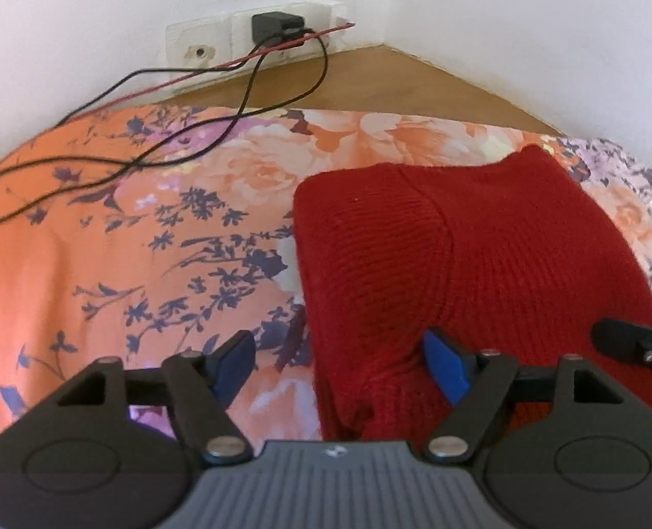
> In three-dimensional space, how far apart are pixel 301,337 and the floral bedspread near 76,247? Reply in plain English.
Around 18.9 centimeters.
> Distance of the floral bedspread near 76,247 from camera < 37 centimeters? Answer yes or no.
Yes.
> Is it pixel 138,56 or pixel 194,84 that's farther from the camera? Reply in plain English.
Pixel 194,84 sits farther back.
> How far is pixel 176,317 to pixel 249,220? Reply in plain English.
10.0 centimeters or so.
